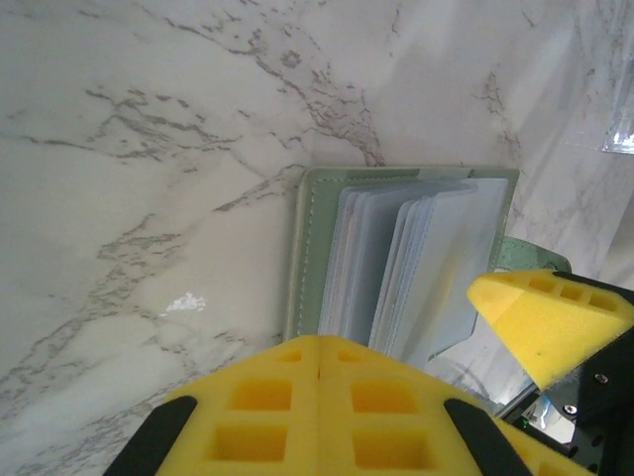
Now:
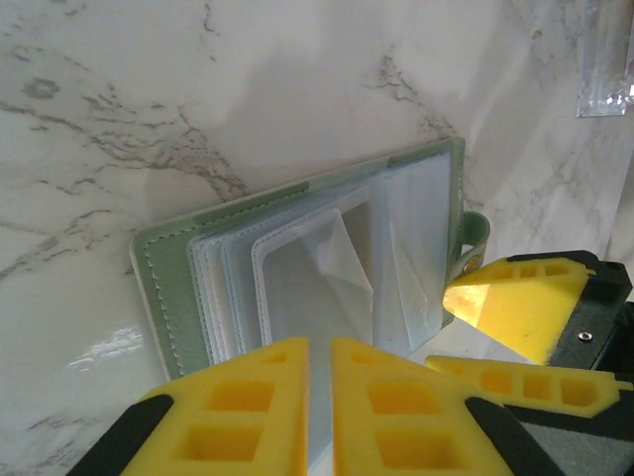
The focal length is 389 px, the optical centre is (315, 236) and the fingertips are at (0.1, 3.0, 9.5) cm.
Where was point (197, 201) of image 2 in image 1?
[353, 163]
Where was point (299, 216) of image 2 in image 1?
[407, 197]
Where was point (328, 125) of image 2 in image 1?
[443, 124]
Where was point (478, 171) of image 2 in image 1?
[527, 185]
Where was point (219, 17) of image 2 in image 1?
[402, 22]
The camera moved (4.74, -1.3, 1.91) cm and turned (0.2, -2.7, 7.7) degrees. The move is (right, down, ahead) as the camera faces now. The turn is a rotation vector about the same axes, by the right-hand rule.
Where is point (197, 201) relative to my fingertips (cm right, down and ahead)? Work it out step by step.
Same point in image 1: (353, 163)
Lens distortion: small
Without the rotation = (353, 163) rotated by (-0.2, 2.7, -7.7) degrees = (361, 158)
Disparity in x = 361 − 197 = 164 px
Pixels from centre = 361 − 315 = 46 px
Depth = (focal length × move right − pixels from centre × move ahead) / disparity = (389 × 4.74 − 46 × 1.91) / 164 = (1843.86 − 87.86) / 164 = 1756 / 164 = 10.7 cm
Right of the camera = (x − centre x) × depth / focal length = (197 − 315) × 10.7 / 389 = -3.2 cm
Down from the camera = (y − centre y) × depth / focal length = (201 − 236) × 10.7 / 389 = -1.0 cm
From the fingertips = (right, down, depth) − fingertips = (-3.2, -1.0, 10.7) − (0.1, 3.0, 9.5) = (-3.3, -4.0, 1.2) cm
Between the fingers? no
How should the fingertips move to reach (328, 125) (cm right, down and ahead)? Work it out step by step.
Same point in image 1: (443, 124)
Lens distortion: small
Without the rotation = (443, 124) rotated by (-0.2, 2.7, -7.7) degrees = (447, 106)
Disparity in x = 447 − 328 = 119 px
Pixels from centre = 447 − 315 = 132 px
Depth = (focal length × move right − pixels from centre × move ahead) / disparity = (389 × 4.74 − 132 × 1.91) / 119 = (1843.86 − 252.12) / 119 = 1591.74 / 119 = 13.4 cm
Right of the camera = (x − centre x) × depth / focal length = (328 − 315) × 13.4 / 389 = 0.4 cm
Down from the camera = (y − centre y) × depth / focal length = (125 − 236) × 13.4 / 389 = -3.8 cm
From the fingertips = (right, down, depth) − fingertips = (0.4, -3.8, 13.4) − (0.1, 3.0, 9.5) = (0.3, -6.8, 3.9) cm
Between the fingers? no
